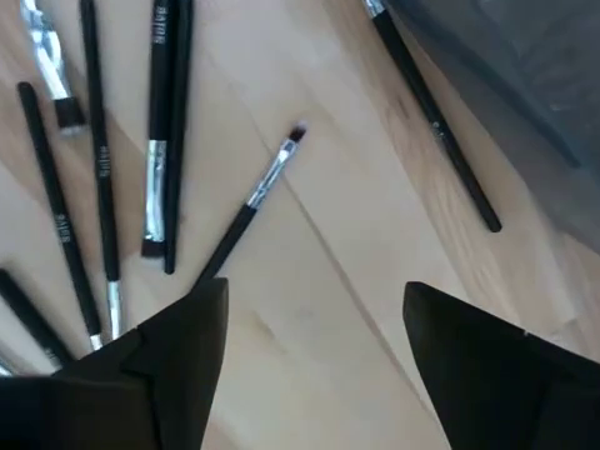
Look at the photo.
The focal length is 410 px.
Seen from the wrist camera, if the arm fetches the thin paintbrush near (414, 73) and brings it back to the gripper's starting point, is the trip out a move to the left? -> no
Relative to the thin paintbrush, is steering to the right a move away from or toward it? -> toward
